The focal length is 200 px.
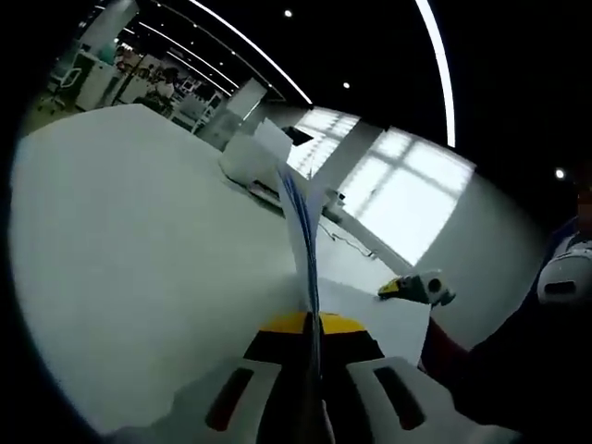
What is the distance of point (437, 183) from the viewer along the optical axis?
232.0 centimetres

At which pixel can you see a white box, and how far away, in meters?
(245, 163), 0.550 meters

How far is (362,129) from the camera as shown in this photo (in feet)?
10.927

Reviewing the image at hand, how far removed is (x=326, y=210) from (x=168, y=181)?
2.499 meters

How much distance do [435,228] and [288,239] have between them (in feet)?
7.925

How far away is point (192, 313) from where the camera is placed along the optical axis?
0.121 m

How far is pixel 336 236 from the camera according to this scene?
1155 mm

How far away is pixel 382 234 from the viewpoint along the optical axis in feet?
8.547

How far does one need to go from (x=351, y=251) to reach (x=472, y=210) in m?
2.153

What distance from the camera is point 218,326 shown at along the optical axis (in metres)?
0.129

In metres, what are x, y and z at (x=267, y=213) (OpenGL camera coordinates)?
(-0.120, 0.025, -0.555)

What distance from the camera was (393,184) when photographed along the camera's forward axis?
2.730 meters

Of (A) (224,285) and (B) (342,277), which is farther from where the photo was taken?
(B) (342,277)

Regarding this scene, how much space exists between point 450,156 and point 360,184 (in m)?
1.584

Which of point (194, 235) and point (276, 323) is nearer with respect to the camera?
point (276, 323)

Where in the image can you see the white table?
[120,268]

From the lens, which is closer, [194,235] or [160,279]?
[160,279]

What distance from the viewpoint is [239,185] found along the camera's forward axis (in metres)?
0.600

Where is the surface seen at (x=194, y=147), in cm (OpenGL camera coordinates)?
(-43.6, 28.2, -60.8)
